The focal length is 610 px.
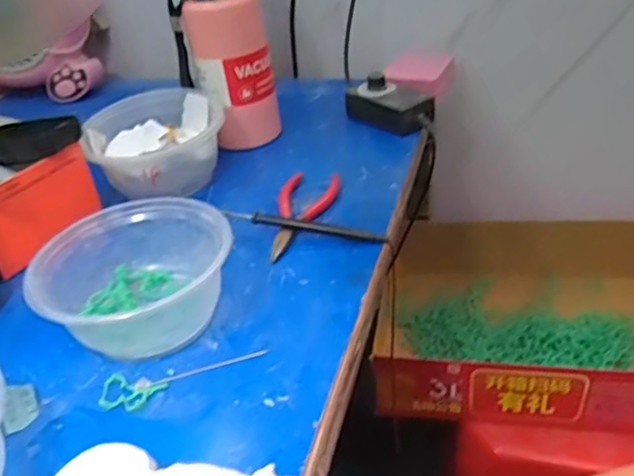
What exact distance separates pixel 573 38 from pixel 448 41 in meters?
0.157

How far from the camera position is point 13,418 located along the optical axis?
1.224 feet

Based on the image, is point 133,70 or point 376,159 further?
point 133,70

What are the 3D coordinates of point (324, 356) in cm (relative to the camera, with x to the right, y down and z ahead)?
(0.5, 7.7, 38.9)

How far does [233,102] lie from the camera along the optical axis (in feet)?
2.018

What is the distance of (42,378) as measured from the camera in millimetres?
405

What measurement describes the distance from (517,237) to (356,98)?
1.041 ft

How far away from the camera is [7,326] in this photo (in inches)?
17.80

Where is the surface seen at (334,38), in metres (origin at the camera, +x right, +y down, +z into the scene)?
(0.024, -0.262, 0.805)

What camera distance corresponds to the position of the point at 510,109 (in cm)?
92.5

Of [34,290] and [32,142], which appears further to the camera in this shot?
[32,142]

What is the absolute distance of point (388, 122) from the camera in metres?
0.644

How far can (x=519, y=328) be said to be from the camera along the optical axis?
2.403 feet

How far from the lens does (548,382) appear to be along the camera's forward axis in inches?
24.31

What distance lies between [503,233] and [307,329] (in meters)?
0.487

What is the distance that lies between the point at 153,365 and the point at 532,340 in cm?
48.7

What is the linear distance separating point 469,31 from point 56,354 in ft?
2.311

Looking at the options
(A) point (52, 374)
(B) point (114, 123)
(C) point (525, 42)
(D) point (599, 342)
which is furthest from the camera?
(C) point (525, 42)

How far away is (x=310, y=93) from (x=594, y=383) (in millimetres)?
471

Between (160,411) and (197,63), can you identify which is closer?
(160,411)

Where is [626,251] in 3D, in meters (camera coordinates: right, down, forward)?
(0.403, 0.017, 0.792)

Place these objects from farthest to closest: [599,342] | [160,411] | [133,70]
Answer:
[133,70]
[599,342]
[160,411]

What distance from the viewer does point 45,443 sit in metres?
0.359
